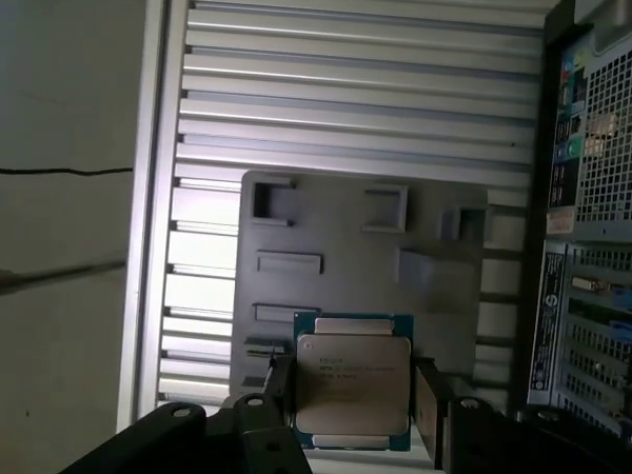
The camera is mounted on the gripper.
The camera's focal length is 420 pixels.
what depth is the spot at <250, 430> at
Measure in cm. The depth is 9.5 centimeters.
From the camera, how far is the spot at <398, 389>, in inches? Estimated at 6.1 inches.
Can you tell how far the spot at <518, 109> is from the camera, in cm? Close to 37.0 centimeters.
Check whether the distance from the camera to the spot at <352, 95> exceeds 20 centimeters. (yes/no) yes
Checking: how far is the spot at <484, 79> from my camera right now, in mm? I'd say 371 millimeters.
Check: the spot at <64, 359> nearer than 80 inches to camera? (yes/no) yes
